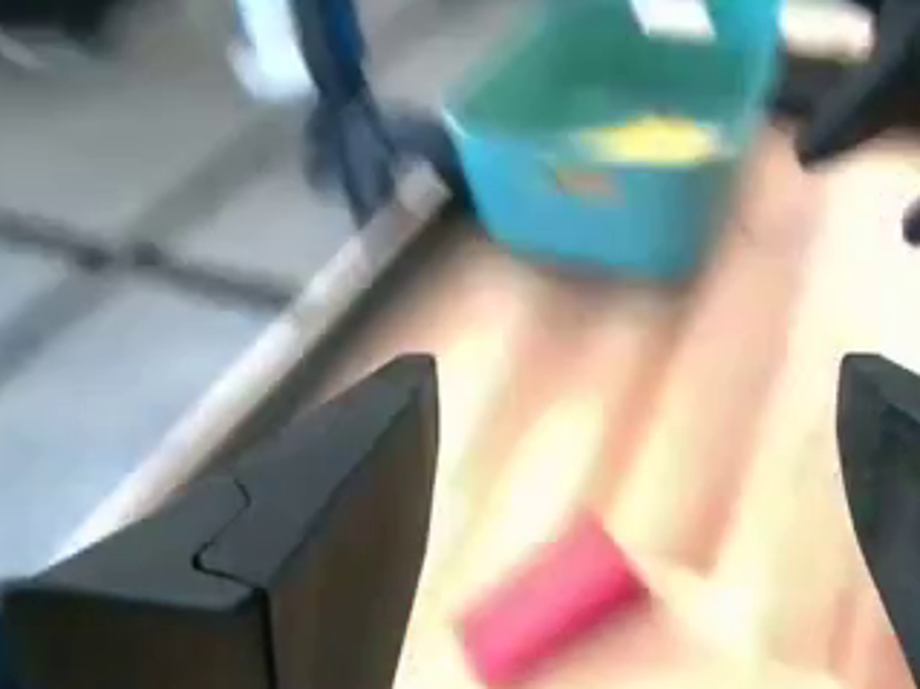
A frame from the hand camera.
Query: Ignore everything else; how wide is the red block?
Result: 2.9 cm.
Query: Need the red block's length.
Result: 6.1 cm.
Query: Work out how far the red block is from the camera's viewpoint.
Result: 30.9 cm.
